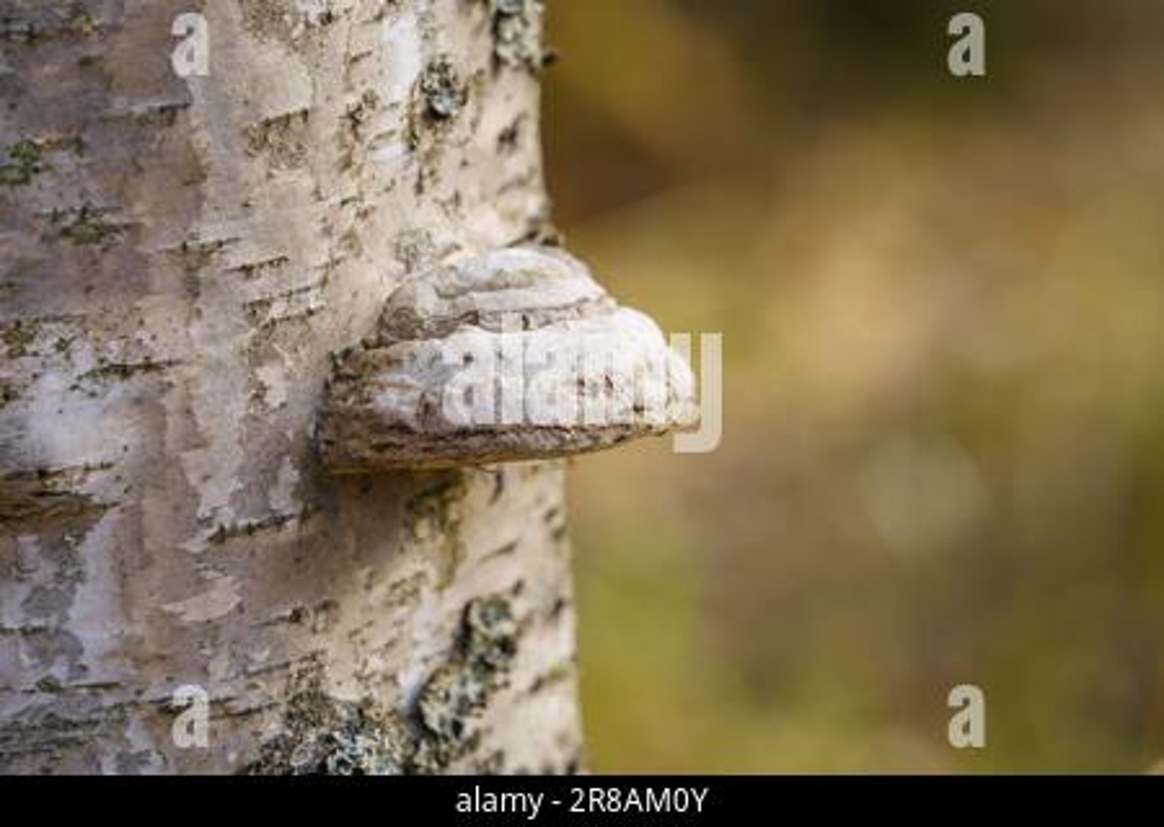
Seen from the camera, the polypore mushroom at (500, 370) lies at a depth of 84 centimeters.
The polypore mushroom at (500, 370) lies at a distance from point (197, 102) of about 13 centimeters.
The estimated depth of point (435, 487) from the camera is 91 centimeters.
From where the picture was taken, point (94, 65) is about 80 centimeters away.
Relative to the camera, point (197, 102) sits at a depth of 81 centimeters.
The camera sees point (40, 688) at a depth of 84 centimeters.
The actual distance between point (94, 65) and point (40, 688) is close to 21 centimeters.
